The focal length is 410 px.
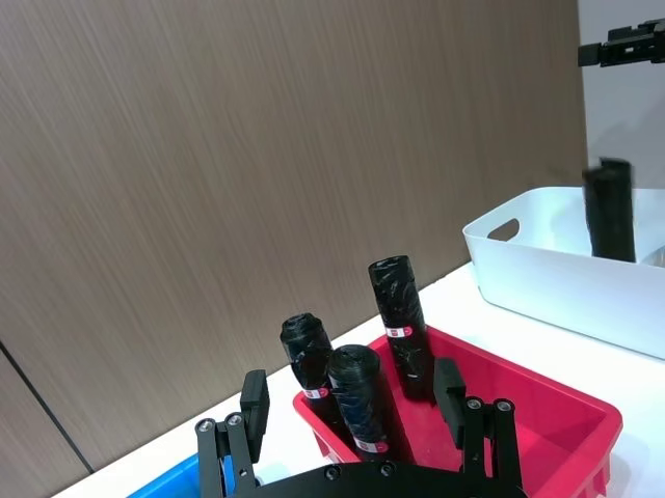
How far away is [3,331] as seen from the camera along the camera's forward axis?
0.449m

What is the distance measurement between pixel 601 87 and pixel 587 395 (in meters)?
0.679

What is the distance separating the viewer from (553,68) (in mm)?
753

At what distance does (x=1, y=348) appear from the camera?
1.483 feet

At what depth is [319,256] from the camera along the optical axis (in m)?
0.609

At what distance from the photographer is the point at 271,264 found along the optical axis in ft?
1.892

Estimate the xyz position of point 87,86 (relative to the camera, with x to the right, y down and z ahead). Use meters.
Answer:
(-0.271, -0.172, 0.444)

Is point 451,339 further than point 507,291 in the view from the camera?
No

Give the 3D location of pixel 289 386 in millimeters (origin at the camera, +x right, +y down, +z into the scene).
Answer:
(-63, 201, 573)

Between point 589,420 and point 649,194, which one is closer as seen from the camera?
point 589,420

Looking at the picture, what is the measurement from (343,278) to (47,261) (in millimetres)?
382

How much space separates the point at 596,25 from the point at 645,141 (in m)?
0.229

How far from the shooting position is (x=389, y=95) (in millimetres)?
611

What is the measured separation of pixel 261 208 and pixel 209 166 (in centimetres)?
8.6

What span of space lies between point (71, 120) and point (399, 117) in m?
0.432

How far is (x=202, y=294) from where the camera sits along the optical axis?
0.540 m

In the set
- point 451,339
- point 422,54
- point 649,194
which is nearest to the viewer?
point 451,339

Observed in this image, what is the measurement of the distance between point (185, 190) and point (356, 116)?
0.262 metres

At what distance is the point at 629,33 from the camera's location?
1.182 feet

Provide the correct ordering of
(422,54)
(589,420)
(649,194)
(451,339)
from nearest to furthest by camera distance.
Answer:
(589,420) < (451,339) < (649,194) < (422,54)

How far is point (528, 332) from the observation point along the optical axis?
0.524 meters

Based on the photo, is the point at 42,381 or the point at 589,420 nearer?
the point at 589,420

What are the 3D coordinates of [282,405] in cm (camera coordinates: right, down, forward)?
(-6.9, 21.4, 53.9)
